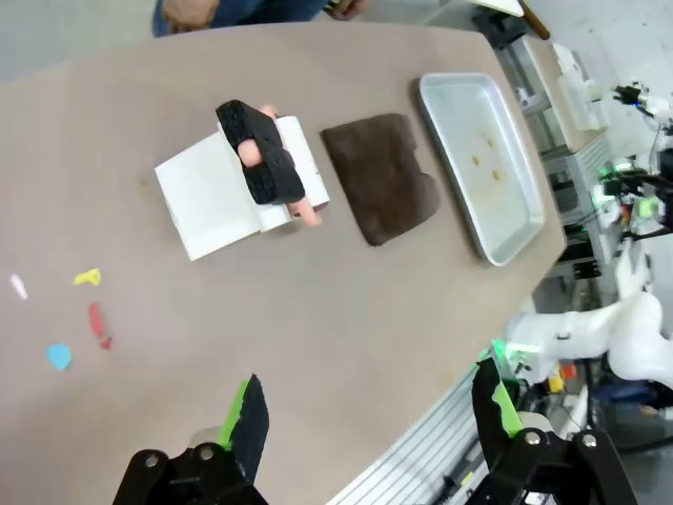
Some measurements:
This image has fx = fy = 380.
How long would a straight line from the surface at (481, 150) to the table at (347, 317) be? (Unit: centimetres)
About 45.0 centimeters
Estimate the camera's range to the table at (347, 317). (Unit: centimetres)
About 46.6 centimeters
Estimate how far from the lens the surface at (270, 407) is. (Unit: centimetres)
About 39.4 centimeters
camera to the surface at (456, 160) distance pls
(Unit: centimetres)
About 63.7 centimeters
